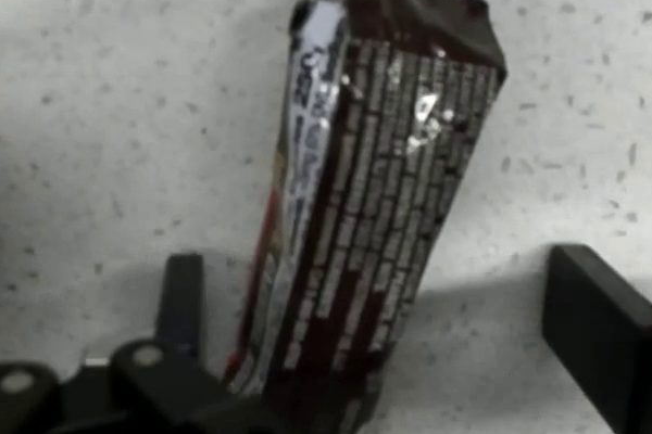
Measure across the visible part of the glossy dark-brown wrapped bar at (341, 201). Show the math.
True size ≈ 3.0 cm
Edges: (273, 174), (437, 239)
Size in pixels = √((437 − 273)² + (239 − 174)²) = 176 px
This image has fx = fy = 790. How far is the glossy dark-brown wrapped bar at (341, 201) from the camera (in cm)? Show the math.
Distance = focal length × true size ÷ size in pixels = 790 × 3.0 ÷ 176 = 13.5 cm
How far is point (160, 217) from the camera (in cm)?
16.1
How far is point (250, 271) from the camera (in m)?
0.161
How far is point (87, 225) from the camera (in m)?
0.161
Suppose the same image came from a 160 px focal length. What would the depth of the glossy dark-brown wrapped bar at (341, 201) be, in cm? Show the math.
Distance = focal length × true size ÷ size in pixels = 160 × 3.0 ÷ 176 = 2.7 cm
